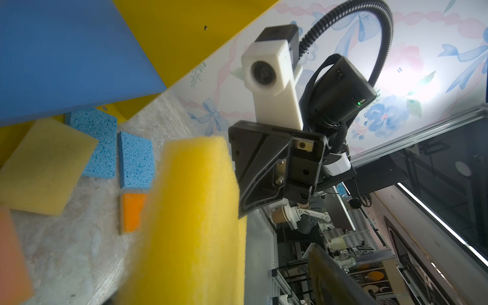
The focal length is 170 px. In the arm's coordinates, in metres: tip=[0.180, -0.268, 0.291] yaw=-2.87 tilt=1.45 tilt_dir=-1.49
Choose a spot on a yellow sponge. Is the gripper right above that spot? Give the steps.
Yellow sponge: pixel (41, 172)
Going straight down, the gripper lands: below the picture
Offset right in the picture ≈ -0.096 m
Offset up in the picture ≈ 0.125 m
Picture right, in the arm's axes = (cos(yaw), sin(yaw)) = (cos(-2.87), sin(-2.87)) = (-0.963, -0.268)
Picture up, in the arm's axes = (-sin(yaw), cos(yaw)) = (0.268, -0.963)
Move = offset right · picture right + offset up · picture up = -0.096 · (-0.963, -0.268) + 0.125 · (0.268, -0.963) = (0.126, -0.095) m
Target = tip + move = (0.180, -0.268) + (0.126, -0.095) = (0.306, -0.363) m
Distance to move = √(0.126² + (-0.095)²) = 0.158 m
Lined up (within 0.02 m)? 0.158 ≥ 0.02, so no
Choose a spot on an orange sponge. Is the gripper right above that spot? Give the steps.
Orange sponge: pixel (133, 201)
Going straight down, the gripper lands: below the picture
Offset right in the picture ≈ 0.030 m
Offset up in the picture ≈ 0.164 m
Picture right, in the arm's axes = (cos(yaw), sin(yaw)) = (cos(-2.87), sin(-2.87)) = (-0.963, -0.268)
Picture up, in the arm's axes = (-sin(yaw), cos(yaw)) = (0.268, -0.963)
Move = offset right · picture right + offset up · picture up = 0.030 · (-0.963, -0.268) + 0.164 · (0.268, -0.963) = (0.015, -0.166) m
Target = tip + move = (0.180, -0.268) + (0.015, -0.166) = (0.195, -0.434) m
Distance to move = √(0.015² + (-0.166)²) = 0.167 m
Lined up (within 0.02 m)? 0.167 ≥ 0.02, so no
